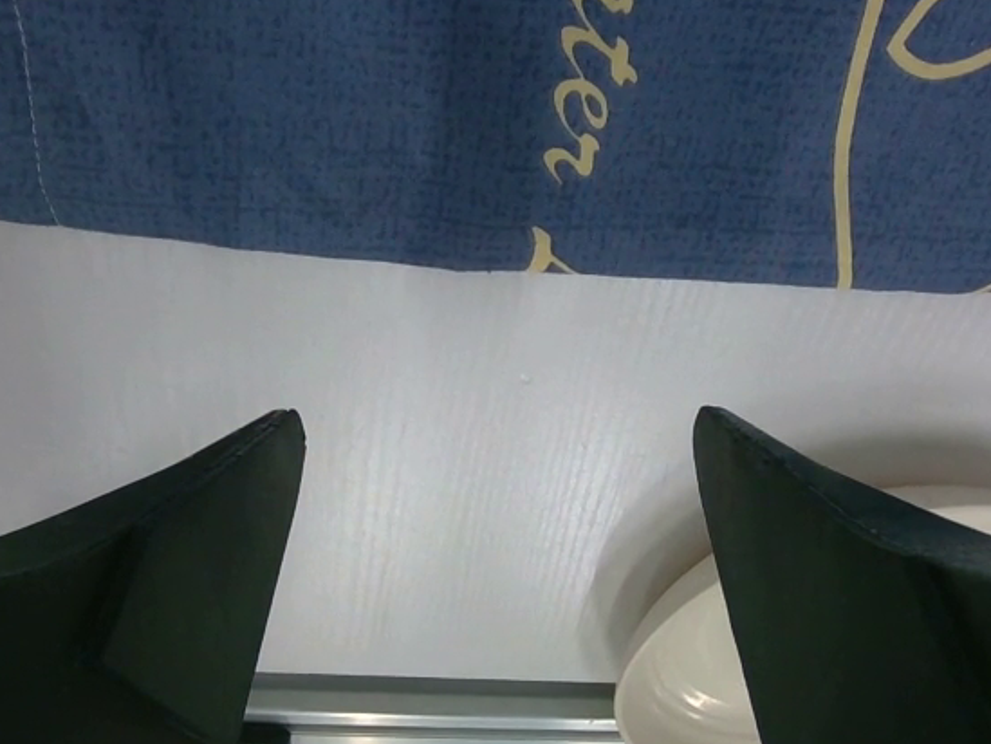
**In this gripper-camera shot, is the blue cloth seen at <645, 89> positioned more than 20 cm from the fingertips, measured point to point?**
nope

**On which side of the round cream ceramic plate seen at <685, 714> do the gripper's jaws appear in the photo, left or right?**
left

**Which way does the blue cloth seen at <645, 89> have to go in the picture to reach the round cream ceramic plate seen at <685, 714>? Up or down?**
down

**Thinking about the blue cloth seen at <645, 89>, would the round cream ceramic plate seen at <685, 714> need to go farther away from the camera or closer to the camera to end up in the same spot?**
closer

